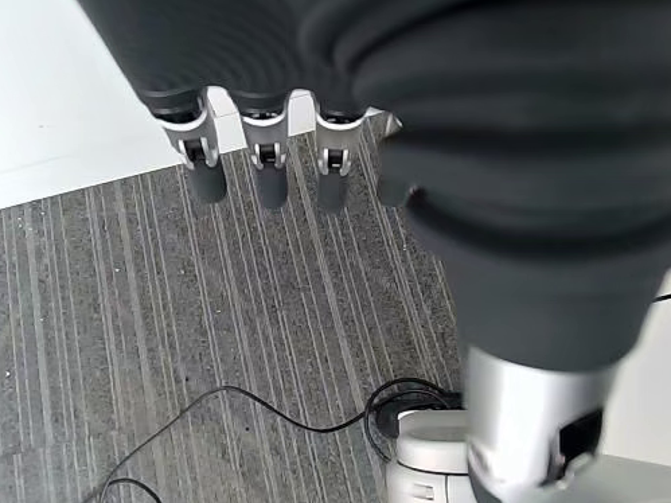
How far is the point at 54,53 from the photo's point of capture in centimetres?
49.9

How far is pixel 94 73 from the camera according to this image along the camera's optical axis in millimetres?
540

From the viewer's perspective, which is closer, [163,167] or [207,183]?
[207,183]

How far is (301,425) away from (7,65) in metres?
0.598

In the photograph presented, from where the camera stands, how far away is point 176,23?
0.222 ft

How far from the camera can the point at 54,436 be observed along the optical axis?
0.682 m

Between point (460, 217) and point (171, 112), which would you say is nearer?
point (460, 217)

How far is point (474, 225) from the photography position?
2.60 inches

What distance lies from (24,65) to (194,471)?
591mm

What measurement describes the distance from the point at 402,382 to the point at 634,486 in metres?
0.514

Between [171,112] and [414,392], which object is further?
[414,392]

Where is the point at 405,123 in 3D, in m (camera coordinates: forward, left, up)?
(0.065, -0.011, 0.019)

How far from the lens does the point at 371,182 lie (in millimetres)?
736

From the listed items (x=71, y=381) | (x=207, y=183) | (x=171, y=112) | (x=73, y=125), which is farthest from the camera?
(x=71, y=381)

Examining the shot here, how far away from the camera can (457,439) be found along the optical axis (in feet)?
0.769

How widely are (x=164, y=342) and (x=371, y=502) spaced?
0.419 metres

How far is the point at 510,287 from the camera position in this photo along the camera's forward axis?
0.223 feet

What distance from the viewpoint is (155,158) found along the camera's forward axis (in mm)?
749

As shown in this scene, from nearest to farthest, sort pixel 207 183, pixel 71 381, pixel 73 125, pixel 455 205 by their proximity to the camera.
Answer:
1. pixel 455 205
2. pixel 207 183
3. pixel 73 125
4. pixel 71 381

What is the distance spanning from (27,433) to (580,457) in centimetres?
85.4

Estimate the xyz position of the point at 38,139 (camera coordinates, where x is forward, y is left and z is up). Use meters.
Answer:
(0.637, 0.436, 0.163)

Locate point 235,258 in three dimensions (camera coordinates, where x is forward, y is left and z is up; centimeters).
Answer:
(73.0, 17.2, -1.4)

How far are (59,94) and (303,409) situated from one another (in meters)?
0.548
